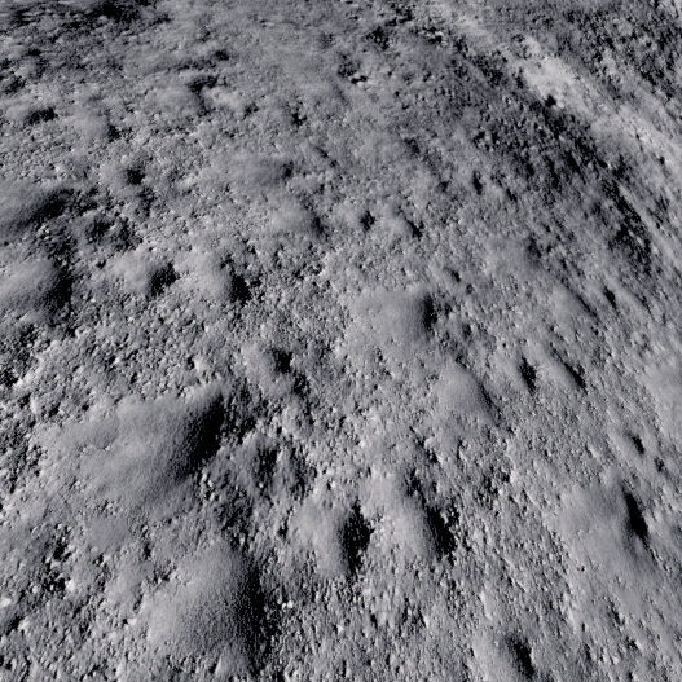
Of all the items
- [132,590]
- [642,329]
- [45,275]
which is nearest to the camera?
[132,590]

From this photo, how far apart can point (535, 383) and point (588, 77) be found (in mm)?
22018

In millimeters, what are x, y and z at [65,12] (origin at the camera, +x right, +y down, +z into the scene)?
(-6204, -7418, 9356)

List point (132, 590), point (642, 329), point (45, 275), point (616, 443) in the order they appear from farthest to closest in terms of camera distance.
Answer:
point (642, 329) → point (616, 443) → point (45, 275) → point (132, 590)

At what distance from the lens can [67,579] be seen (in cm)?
352

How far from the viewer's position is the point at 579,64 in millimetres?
21094

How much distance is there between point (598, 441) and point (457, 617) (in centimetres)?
375

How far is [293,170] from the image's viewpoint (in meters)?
8.43

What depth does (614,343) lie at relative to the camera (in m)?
8.09

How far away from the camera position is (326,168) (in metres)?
8.86

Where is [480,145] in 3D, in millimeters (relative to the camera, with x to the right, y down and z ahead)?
(4160, -5810, 12066)

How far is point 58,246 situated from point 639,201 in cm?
1585

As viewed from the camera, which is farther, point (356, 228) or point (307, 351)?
point (356, 228)

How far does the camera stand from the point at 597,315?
8525 millimetres

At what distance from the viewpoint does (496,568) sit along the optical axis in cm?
465

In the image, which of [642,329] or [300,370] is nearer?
[300,370]

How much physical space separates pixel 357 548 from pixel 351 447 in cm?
111

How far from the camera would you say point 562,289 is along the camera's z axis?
8726 millimetres

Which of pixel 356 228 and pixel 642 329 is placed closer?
pixel 356 228

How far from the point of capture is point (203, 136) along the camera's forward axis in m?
8.17

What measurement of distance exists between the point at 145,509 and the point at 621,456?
6616 mm

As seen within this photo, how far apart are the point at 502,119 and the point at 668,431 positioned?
11107 millimetres

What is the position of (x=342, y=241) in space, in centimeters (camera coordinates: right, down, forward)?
(3, -181, 748)
